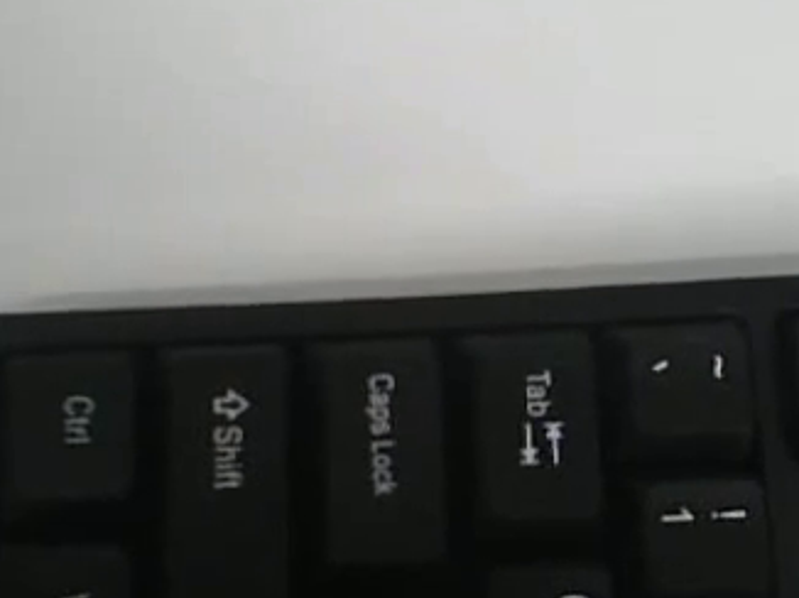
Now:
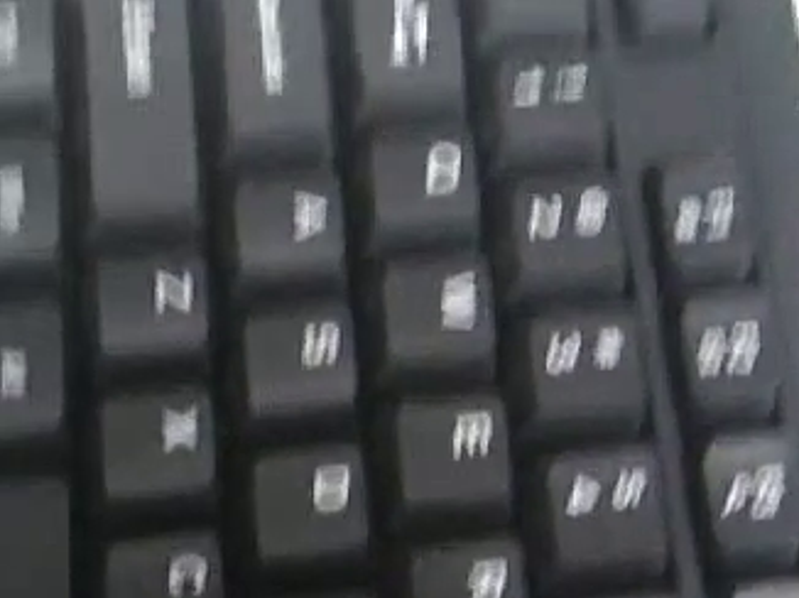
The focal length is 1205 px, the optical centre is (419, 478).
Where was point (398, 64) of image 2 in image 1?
[525, 471]
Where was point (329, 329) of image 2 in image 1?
out of view
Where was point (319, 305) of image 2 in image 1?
out of view
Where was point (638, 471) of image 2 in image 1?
out of view
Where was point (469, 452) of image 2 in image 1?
out of view
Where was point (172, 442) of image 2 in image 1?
out of view
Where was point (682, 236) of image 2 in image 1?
out of view
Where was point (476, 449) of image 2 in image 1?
out of view
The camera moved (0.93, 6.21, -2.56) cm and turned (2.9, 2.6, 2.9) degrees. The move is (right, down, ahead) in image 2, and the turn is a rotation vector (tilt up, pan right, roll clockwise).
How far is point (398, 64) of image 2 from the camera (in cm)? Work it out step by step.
Same point in image 1: (525, 471)
Lens distortion: small
With the camera's turn undone = (525, 471) rotated by (-2.9, -2.6, -2.9) degrees = (471, 528)
Disparity in y = 528 - 64 = 464 px
Pixels from centre = 528 - 478 = 50 px
Depth = (focal length × move down - pixels from centre × move ahead) / disparity = (1205 × 6.21 - 50 × (-2.56)) / 464 = (7483.05 - (-128)) / 464 = 7611.05 / 464 = 16.4 cm
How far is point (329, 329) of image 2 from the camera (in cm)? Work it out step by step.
Same point in image 1: out of view, so can't triangulate
Depth by eye ≈ 15.8 cm
